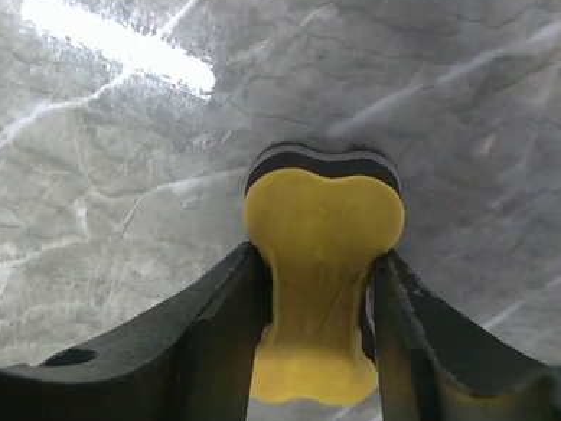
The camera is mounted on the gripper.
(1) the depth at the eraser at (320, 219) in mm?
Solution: around 129 mm
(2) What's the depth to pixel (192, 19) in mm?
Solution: around 127 mm
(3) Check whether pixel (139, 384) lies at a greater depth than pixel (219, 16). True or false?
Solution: false
